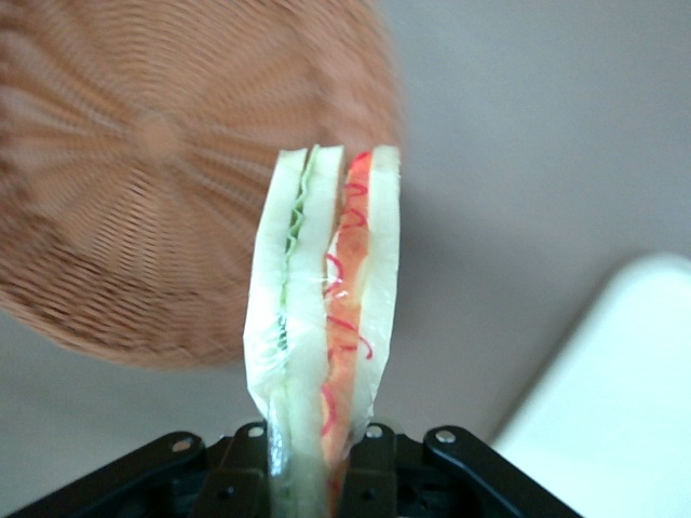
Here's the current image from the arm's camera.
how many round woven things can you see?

just one

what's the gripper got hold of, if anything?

it's holding a sandwich in clear wrapping.

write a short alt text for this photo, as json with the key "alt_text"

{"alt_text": "a wrapped sandwich held up by a black gripper, with a round woven basket and a white object on a grey surface behind it"}

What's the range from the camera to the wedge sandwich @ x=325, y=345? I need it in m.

0.116

